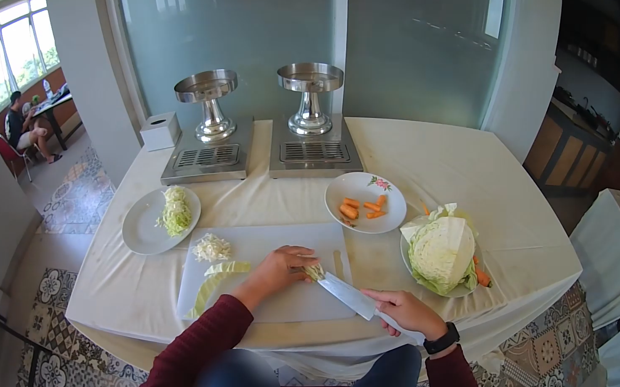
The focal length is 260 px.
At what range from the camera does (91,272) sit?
45.4 cm

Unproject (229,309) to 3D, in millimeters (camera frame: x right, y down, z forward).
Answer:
(-128, 188, 376)

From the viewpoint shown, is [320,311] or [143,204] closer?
[320,311]

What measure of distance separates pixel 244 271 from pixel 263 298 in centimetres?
7.4

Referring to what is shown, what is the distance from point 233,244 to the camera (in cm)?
54.6

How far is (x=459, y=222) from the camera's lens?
453mm

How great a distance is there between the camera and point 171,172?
0.674 metres

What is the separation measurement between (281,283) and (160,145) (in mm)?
698

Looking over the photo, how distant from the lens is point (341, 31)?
0.856 metres

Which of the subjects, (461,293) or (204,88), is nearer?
(461,293)

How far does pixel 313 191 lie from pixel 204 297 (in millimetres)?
384

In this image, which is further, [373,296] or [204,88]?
[204,88]

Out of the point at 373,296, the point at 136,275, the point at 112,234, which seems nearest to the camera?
the point at 373,296

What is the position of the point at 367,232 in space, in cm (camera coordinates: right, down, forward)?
(13.2, 8.7, 57.5)

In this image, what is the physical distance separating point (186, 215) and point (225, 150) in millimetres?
255

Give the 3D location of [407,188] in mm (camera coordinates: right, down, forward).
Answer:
(286, -18, 717)

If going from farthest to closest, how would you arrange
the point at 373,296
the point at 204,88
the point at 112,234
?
the point at 204,88
the point at 112,234
the point at 373,296

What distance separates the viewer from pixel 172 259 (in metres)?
0.509

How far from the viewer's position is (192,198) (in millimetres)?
623

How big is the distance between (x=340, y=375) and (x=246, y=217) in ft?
2.686

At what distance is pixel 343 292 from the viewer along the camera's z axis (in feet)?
1.522

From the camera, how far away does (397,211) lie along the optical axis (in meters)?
0.615

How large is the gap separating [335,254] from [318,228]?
83mm
